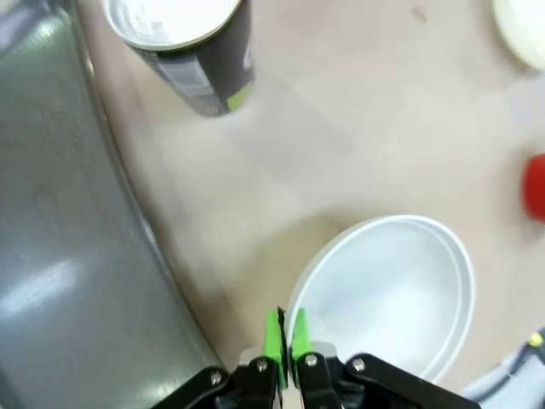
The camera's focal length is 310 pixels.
Can you tell how far pixel 102,91 is from the camera in mm?
171
What distance is pixel 493,352 from the camera at in mm?
260
What is the depth value of pixel 312,208 in mm?
205
Depth estimate for pixel 444,188, please. [mm]
223
